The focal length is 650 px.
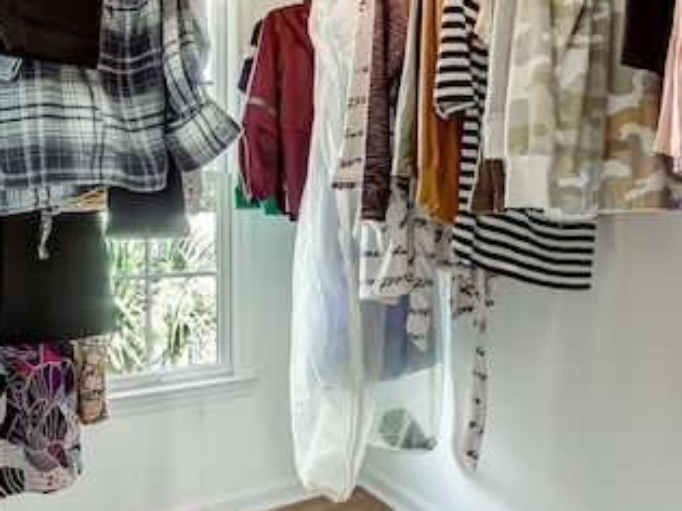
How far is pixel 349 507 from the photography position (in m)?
2.47

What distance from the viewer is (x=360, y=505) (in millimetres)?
2471

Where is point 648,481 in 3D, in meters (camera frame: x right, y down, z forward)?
(0.70, 0.52, 1.41)

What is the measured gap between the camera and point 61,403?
1.81 m

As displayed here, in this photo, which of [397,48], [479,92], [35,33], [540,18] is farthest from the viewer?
[397,48]

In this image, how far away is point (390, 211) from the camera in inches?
56.2

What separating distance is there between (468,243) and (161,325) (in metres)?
1.47

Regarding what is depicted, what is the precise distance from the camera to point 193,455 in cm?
244

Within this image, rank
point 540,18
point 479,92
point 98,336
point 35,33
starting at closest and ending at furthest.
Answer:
point 35,33 → point 540,18 → point 479,92 → point 98,336

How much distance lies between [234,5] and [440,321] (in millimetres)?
1374

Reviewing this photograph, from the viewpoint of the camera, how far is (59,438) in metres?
1.81

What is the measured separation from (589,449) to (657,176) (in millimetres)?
863

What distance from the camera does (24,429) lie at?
5.89 feet

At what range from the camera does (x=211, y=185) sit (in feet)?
8.06

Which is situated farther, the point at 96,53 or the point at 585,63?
the point at 585,63

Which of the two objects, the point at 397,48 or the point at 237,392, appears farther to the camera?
the point at 237,392

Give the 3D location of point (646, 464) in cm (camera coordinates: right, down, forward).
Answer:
(70, 48, 141)

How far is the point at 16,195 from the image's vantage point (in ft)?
3.13

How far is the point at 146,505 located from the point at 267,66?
148cm

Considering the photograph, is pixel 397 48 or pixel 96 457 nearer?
pixel 397 48

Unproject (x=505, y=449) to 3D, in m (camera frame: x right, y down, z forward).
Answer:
(0.48, 0.56, 1.86)

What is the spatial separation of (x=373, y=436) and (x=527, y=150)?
1185 mm

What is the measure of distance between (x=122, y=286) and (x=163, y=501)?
28.6 inches
